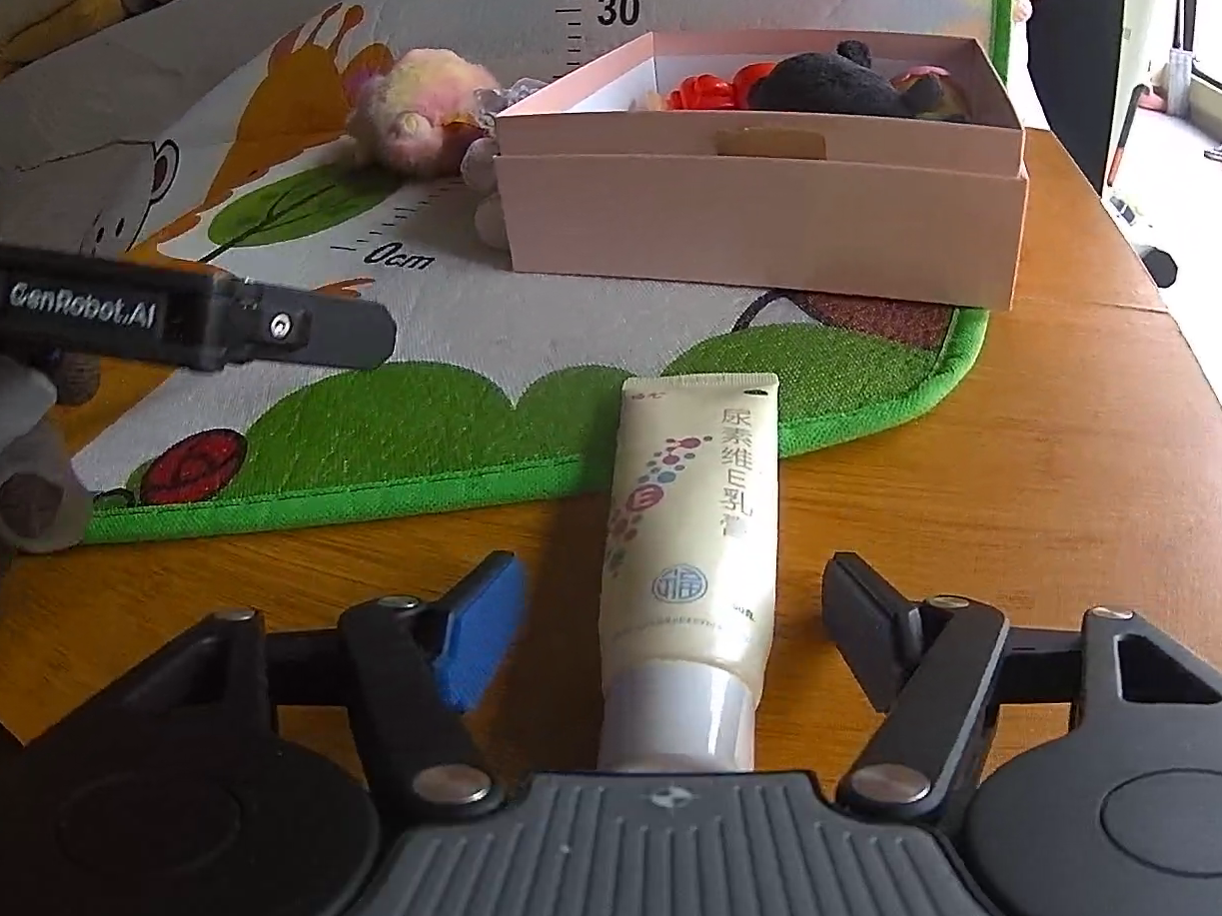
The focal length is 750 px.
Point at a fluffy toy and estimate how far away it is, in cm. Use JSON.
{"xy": [413, 122], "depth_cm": 37.9}
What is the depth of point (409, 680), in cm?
7.3
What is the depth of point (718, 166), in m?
0.255
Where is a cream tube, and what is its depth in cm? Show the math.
Location: (690, 541)
Opposite edges: (603, 569), (774, 575)
Span in pixels = √((774 − 603)² + (575 − 569)²) = 171 px
True span ≈ 3.2 cm
Distance = focal length × true span ÷ span in pixels = 750 × 3.2 ÷ 171 = 14.0 cm
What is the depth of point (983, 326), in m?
0.242
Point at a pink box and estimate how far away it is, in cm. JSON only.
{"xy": [757, 199], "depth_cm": 25.9}
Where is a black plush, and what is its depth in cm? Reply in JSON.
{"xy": [840, 81], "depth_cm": 29.6}
